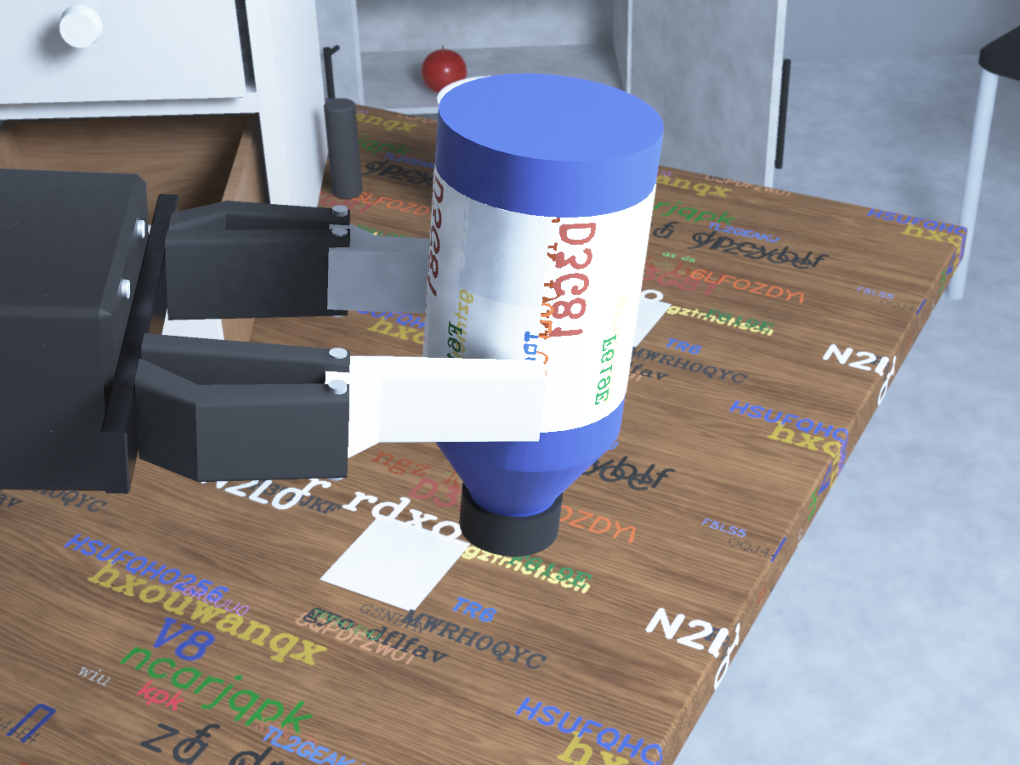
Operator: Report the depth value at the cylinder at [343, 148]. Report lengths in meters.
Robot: 1.25 metres.
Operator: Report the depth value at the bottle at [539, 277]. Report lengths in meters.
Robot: 0.39 metres.
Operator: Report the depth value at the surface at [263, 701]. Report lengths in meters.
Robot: 0.81 metres.
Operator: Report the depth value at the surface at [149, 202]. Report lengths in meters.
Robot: 1.18 metres.
